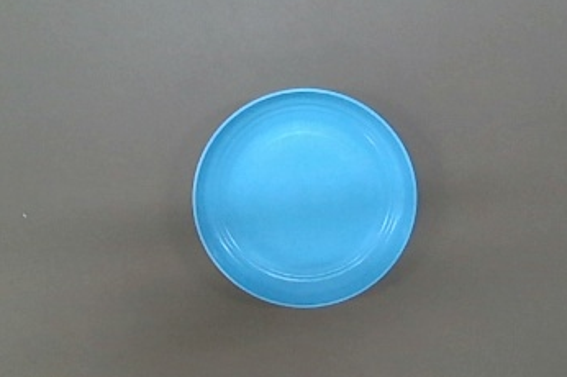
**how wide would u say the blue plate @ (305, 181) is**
195 millimetres

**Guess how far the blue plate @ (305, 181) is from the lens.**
573 millimetres

